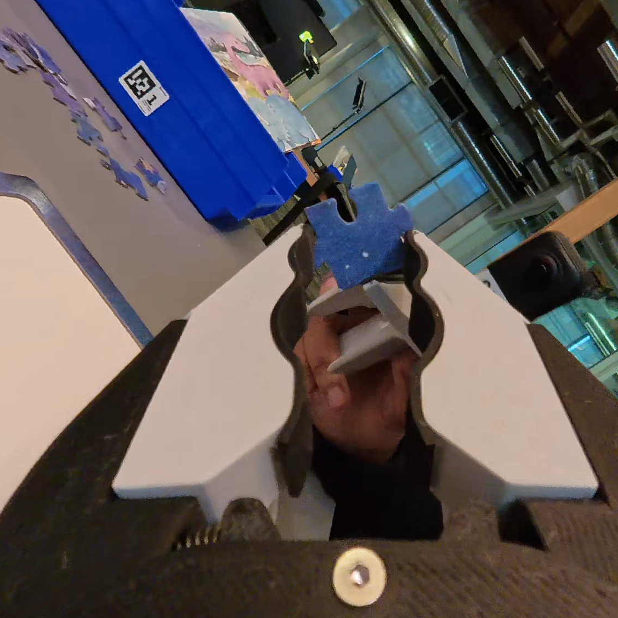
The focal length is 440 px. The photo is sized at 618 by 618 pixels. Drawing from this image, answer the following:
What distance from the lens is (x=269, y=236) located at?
1756 mm

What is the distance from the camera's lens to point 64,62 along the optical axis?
38.7 cm

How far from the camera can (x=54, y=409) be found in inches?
6.93

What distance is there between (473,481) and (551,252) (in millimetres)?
227

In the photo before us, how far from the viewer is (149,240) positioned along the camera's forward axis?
12.77 inches

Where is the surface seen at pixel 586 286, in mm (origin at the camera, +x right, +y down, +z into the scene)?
(164, -14, 240)

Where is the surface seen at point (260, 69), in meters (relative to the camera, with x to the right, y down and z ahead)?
(-0.065, -0.347, 0.625)

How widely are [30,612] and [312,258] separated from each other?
3.51 inches

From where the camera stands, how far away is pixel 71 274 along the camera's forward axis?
0.230 meters

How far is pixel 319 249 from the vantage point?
0.142 metres

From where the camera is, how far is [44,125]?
29.6cm

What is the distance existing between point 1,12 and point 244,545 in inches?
17.11

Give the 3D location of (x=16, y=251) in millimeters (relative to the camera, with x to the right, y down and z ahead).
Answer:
(-124, -27, 208)

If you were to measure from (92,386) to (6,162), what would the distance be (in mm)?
130

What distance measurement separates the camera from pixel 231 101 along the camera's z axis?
0.408 m

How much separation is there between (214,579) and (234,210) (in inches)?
16.31

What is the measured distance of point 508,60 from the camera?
157.41 inches
